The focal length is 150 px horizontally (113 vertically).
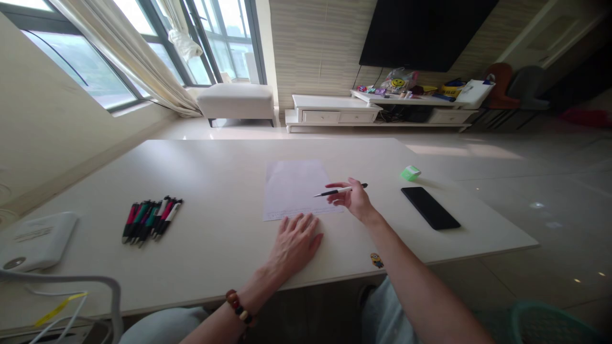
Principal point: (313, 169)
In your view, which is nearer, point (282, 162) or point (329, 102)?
point (282, 162)

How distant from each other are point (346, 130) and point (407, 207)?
154.3cm

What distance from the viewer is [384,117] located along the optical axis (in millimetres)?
1788

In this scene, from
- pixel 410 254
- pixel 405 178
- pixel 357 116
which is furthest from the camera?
pixel 357 116

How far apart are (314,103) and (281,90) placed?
0.466m

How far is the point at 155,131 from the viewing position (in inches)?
60.50

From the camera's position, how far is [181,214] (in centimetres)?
111.5

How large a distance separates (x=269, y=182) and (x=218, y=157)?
5.602 ft

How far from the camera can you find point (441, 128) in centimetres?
196.3

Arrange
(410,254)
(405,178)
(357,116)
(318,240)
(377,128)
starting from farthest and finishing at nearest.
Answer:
(377,128)
(357,116)
(405,178)
(318,240)
(410,254)

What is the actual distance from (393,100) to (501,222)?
67.38 inches

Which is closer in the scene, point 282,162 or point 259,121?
point 282,162

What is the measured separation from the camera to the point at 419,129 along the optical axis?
75.65 inches

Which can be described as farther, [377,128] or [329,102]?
[377,128]

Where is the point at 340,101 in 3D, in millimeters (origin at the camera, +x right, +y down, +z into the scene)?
(301, -1006, 1689)

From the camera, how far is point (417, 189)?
19.42 inches

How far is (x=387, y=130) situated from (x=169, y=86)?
91.21 inches

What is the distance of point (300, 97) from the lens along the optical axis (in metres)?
1.664

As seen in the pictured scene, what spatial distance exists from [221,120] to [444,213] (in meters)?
2.163

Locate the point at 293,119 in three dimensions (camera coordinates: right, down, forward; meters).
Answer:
(-0.214, -0.685, 1.581)

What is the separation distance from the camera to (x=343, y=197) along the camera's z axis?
38.5 cm

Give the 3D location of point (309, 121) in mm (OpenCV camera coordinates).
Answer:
(-43, -643, 1524)

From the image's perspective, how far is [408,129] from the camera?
1867 millimetres
